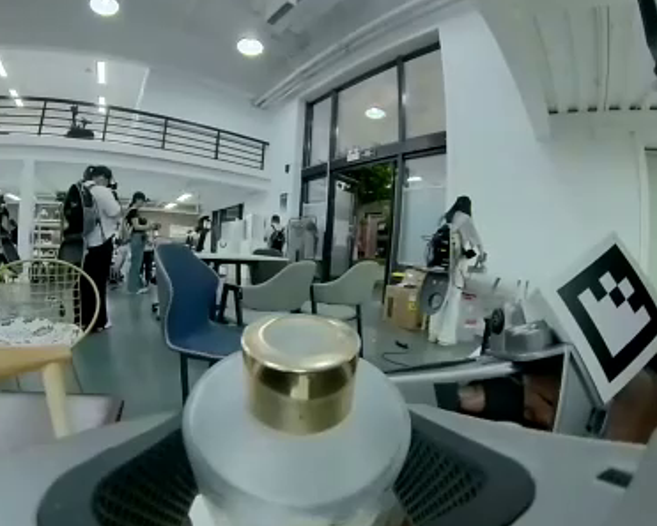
Can you measure point 61,188 to the bottle located at 296,486?

About 6.62 m.

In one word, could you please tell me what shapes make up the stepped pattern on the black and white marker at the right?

Squares

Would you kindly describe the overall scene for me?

This is a bright indoor space with white walls, a railed upper level and tall dark-framed windows and a doorway. Several chairs stand around a table, and a few people are standing in the background. A frosted container with a shiny lid is close to the camera.

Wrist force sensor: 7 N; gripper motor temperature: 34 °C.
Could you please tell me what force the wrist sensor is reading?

The wrist force sensor is reading 7 N.

quick q: the bottle located at 296,486 under 0.1 m from the cam? Answer yes or no.

Yes.

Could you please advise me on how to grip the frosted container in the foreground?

Gently, around its sides.

